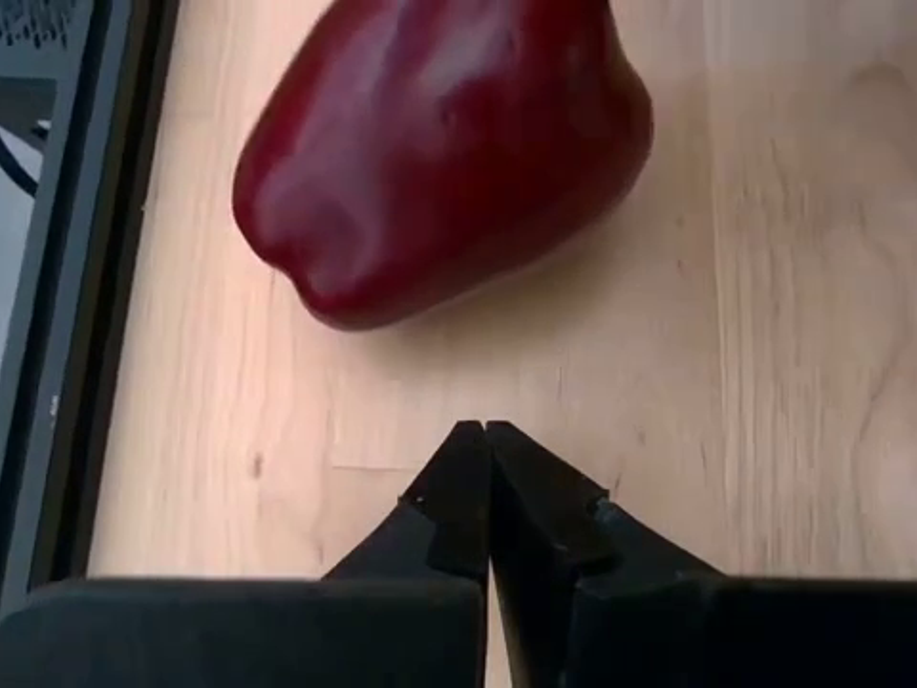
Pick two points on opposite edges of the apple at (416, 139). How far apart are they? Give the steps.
Physical size ~ 8.2 cm
Edges: (235, 217), (623, 51)
Size in the image = sqrt((623 - 235)**2 + (217 - 51)**2) = 422 px
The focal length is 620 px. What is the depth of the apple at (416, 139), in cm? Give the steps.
Depth = focal length * physical size / size in the image = 620 * 8.2 / 422 = 12.0 cm
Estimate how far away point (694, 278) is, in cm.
15.1
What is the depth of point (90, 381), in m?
0.17
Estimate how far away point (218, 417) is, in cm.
16.4
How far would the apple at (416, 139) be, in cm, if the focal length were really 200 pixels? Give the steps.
Depth = focal length * physical size / size in the image = 200 * 8.2 / 422 = 3.9 cm
